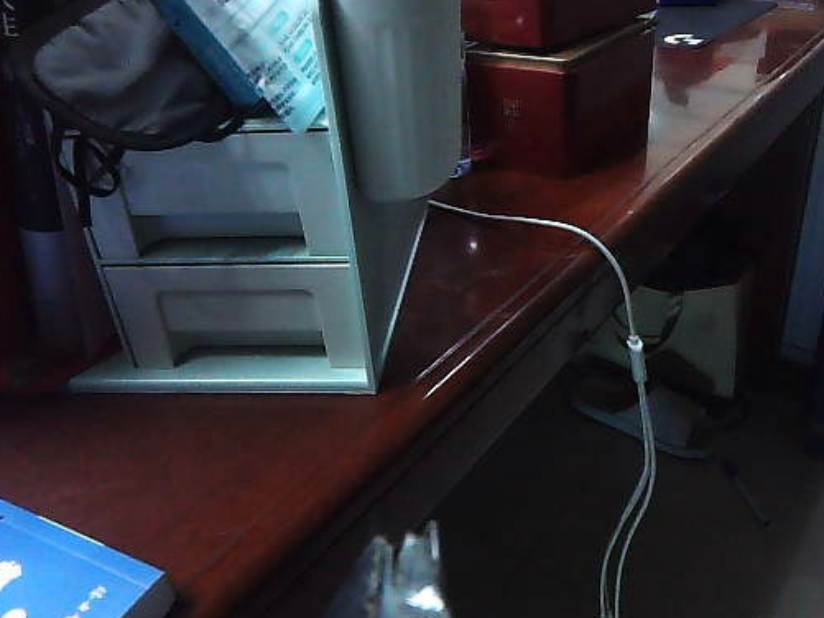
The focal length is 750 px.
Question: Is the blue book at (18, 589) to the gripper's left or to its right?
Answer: left

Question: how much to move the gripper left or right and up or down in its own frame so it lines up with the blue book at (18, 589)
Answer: left by 141 mm, then down by 142 mm

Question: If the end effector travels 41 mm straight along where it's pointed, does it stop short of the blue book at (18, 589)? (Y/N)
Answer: Y

